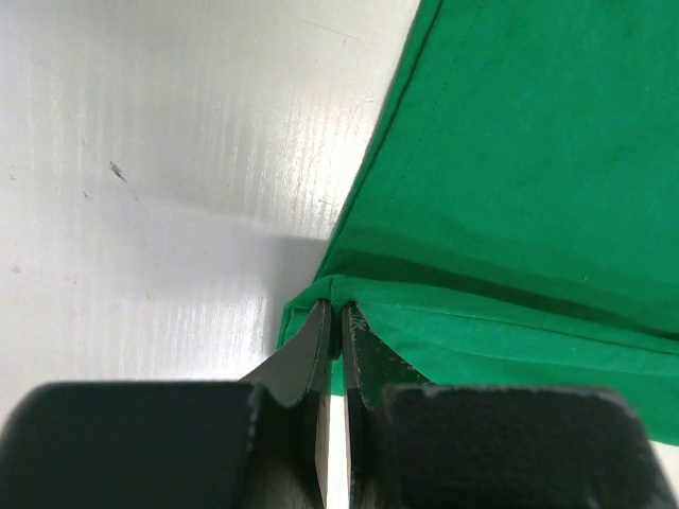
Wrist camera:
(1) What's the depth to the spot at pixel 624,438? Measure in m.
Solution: 0.030 m
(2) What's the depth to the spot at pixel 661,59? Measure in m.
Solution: 0.169 m
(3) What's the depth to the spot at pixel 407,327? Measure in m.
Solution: 0.181 m
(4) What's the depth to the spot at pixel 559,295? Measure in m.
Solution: 0.206 m
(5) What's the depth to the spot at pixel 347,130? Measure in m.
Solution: 0.158 m
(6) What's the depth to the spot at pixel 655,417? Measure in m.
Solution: 0.249 m
